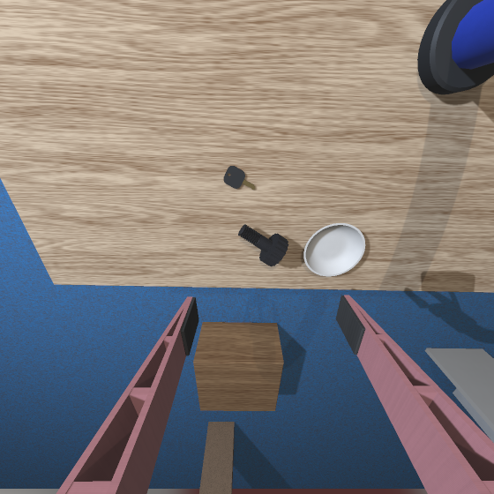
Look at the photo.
In this image, the bolt sits on the gripper's right.
For a straight-on approach to the key, shift the end effector 1.0 in to the left and 1.7 in up.
Judging by the wrist camera, the tool tip reaches alignment with the surface at (x=360, y=65) by moving up.
The approach-axis offset between the TCP and the key is 8.0 in.
For a straight-on approach to the surface at (x=321, y=121), shift the end effector 3.1 in to the right and 4.4 in up.
Measured left/right from the fingertips, the bowl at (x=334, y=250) sits 5.1 in to the right.
The Euclidean distance from the gripper fingertips to the surface at (x=67, y=44) is 13.3 in.
The forward distance from the fingertips along the gripper's pointing direction to the bolt is 7.0 in.
